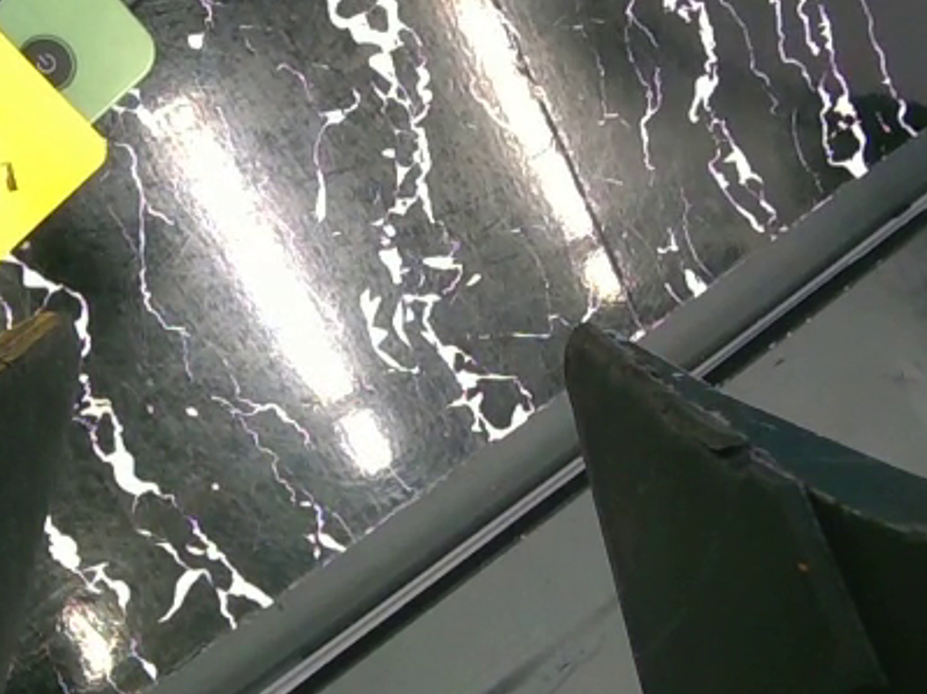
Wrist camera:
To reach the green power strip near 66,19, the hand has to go left.
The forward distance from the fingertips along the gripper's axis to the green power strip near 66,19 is 15 centimetres.
